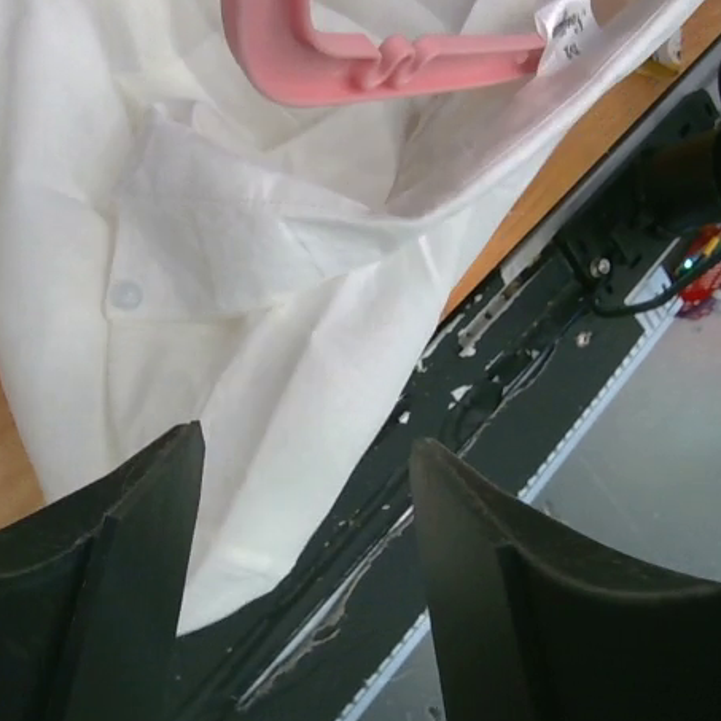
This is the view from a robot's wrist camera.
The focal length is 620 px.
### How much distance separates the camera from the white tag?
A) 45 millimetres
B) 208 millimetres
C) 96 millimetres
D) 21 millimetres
B)

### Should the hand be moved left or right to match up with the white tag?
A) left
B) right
B)

